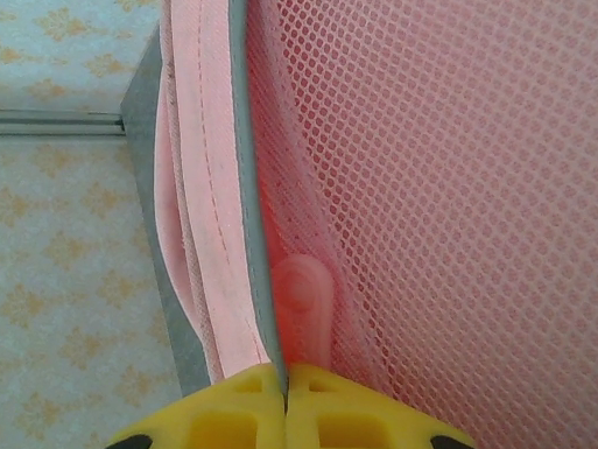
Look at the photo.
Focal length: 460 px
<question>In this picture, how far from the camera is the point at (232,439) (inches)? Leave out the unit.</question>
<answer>2.9</answer>
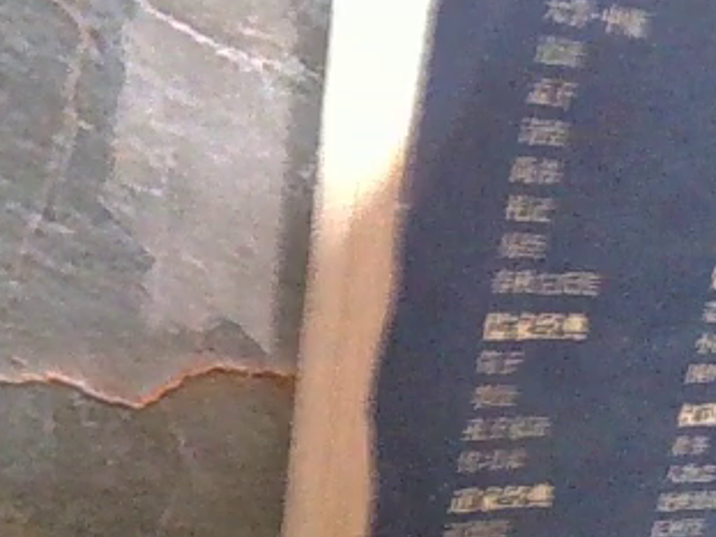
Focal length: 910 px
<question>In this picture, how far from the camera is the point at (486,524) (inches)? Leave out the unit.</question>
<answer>3.4</answer>
